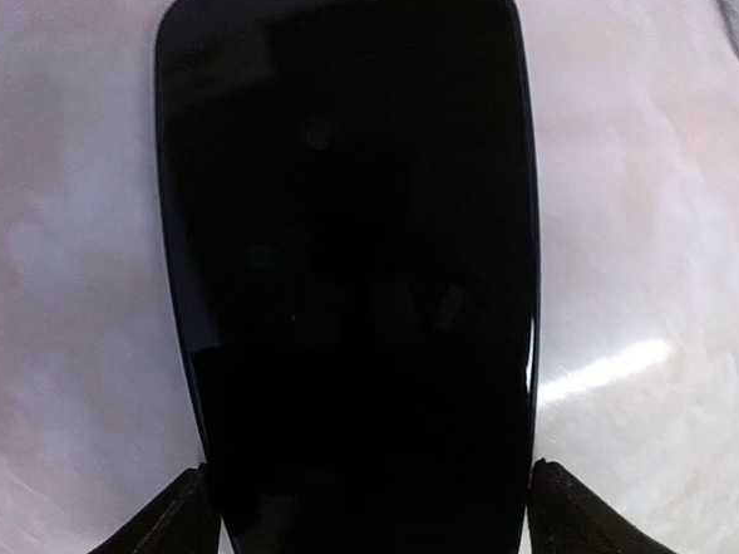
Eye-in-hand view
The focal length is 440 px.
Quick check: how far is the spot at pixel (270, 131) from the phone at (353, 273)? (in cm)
Straight line: 3cm.
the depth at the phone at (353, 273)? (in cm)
I'd estimate 9cm.
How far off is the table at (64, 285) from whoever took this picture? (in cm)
I'd say 9cm.
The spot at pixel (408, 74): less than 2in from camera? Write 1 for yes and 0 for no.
0
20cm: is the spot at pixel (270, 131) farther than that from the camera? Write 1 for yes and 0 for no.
0
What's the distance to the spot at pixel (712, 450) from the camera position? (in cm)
Roughly 10cm.
